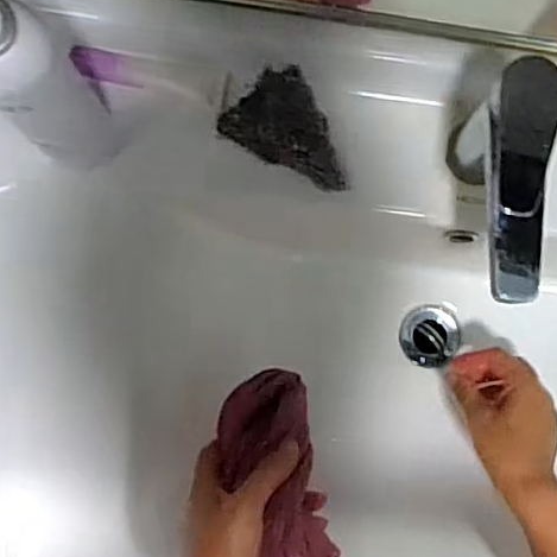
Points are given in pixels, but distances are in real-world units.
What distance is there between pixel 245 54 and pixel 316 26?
0.189 feet

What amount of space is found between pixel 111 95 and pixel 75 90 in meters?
0.024

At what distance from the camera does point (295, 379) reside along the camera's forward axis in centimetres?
52.8

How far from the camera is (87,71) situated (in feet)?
1.864

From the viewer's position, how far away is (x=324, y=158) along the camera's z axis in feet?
1.781

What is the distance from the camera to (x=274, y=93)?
0.524 metres

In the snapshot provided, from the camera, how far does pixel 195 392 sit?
62.6cm

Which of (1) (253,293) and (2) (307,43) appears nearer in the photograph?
(2) (307,43)

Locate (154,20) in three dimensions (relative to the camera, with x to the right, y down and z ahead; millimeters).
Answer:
(-84, -186, 570)

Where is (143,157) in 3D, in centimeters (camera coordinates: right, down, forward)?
(-9.6, -8.9, 57.8)

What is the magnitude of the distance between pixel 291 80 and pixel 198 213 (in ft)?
0.428

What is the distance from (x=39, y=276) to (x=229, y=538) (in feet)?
0.794

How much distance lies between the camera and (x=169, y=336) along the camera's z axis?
60.7 cm

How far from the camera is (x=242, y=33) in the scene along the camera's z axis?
567mm

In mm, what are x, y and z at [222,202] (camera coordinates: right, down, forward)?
(-39, -58, 593)

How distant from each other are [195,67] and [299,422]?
0.908ft

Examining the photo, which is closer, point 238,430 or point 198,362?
point 238,430

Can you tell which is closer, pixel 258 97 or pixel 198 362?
pixel 258 97

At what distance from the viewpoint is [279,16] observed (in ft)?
1.850

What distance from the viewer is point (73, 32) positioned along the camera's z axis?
0.566 m

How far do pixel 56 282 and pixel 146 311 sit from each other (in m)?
0.067
